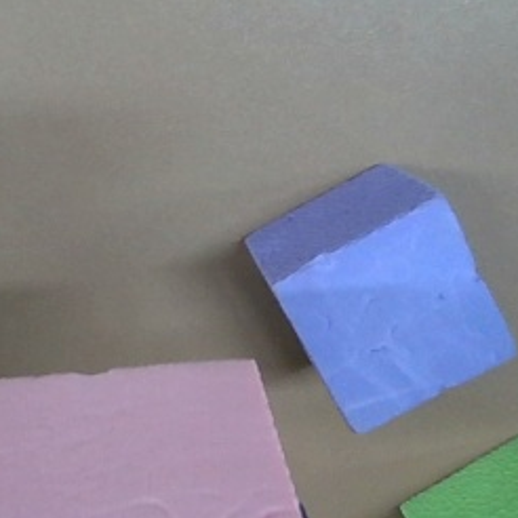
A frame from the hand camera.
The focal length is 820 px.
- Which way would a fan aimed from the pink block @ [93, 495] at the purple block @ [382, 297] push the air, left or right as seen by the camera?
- Right.
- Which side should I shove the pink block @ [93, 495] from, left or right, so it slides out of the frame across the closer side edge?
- Right.
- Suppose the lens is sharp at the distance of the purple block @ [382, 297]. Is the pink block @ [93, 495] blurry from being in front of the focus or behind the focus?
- In front of the focus.
